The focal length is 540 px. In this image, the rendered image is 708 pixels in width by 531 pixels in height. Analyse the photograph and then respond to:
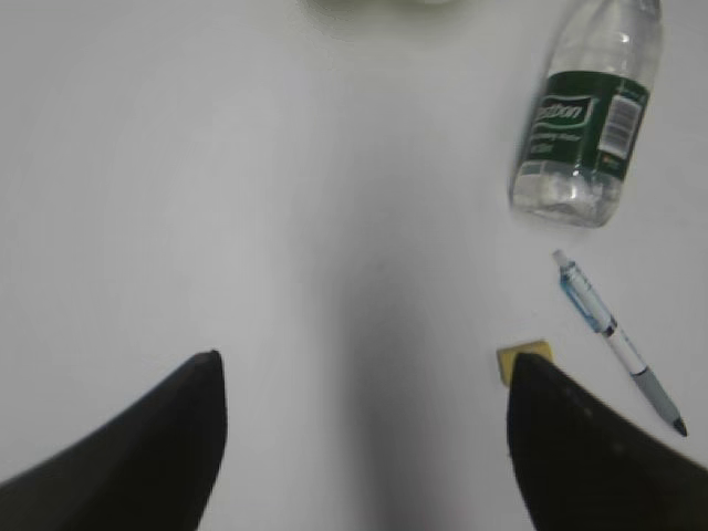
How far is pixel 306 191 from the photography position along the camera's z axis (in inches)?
13.57

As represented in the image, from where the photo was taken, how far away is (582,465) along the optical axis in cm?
8.6

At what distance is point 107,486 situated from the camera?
7.0 cm

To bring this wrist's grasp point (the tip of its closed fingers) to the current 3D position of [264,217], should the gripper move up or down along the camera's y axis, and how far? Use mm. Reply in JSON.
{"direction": "up", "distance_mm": 54}

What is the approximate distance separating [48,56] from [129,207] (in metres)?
0.103

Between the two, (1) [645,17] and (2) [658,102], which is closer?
(1) [645,17]

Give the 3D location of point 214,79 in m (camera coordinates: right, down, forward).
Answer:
(-0.087, -0.104, 0.340)

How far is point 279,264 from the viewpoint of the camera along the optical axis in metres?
0.345

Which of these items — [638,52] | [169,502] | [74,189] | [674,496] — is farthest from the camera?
[74,189]

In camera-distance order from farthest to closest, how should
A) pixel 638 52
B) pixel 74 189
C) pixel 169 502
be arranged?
pixel 74 189 > pixel 638 52 > pixel 169 502

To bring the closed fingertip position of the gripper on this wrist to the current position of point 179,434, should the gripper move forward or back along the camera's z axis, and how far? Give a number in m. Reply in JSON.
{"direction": "back", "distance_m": 0.026}

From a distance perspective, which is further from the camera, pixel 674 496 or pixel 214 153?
pixel 214 153

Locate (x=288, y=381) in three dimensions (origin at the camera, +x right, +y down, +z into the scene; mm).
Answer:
(-42, 86, 348)

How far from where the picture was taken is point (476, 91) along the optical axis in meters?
0.349

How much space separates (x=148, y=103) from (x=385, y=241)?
17.0 centimetres

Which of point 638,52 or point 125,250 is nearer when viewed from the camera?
point 638,52

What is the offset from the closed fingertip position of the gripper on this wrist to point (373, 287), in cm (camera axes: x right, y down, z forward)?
(1.0, -1.0, 22.9)

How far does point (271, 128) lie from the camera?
342 mm

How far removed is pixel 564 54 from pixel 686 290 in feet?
0.574

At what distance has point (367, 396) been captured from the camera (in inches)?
13.83

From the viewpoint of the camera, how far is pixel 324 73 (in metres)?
0.343

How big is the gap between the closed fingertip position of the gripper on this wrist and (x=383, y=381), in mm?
238

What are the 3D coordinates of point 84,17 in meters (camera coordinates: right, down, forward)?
(-0.164, -0.140, 0.335)

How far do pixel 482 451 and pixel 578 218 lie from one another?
162 millimetres

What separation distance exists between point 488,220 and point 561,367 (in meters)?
0.108

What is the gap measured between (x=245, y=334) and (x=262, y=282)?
0.035 metres

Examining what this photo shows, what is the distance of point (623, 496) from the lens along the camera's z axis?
7.3cm
